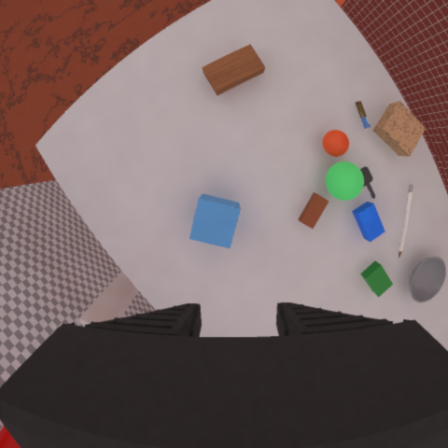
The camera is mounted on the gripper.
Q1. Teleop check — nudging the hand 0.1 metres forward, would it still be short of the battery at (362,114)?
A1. yes

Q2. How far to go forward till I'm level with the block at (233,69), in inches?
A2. 10.0 inches

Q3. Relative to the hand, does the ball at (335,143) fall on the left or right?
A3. right

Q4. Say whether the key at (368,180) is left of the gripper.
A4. no

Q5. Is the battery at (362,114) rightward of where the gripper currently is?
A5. yes

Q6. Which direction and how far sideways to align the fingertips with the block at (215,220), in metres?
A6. left 0.029 metres

